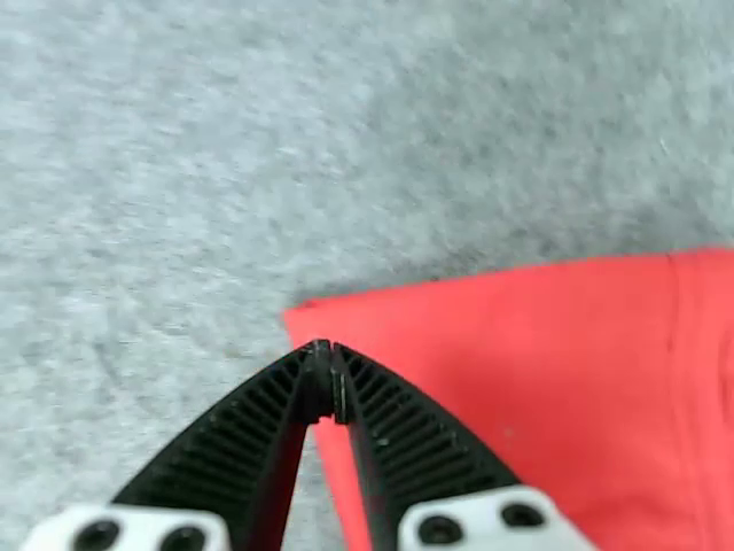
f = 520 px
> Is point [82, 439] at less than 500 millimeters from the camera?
Yes
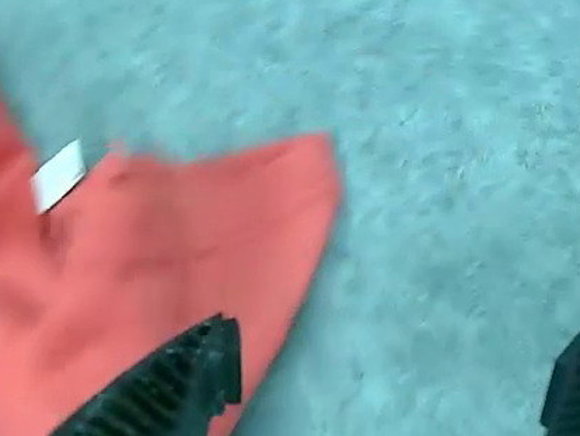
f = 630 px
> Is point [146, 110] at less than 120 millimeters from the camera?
No
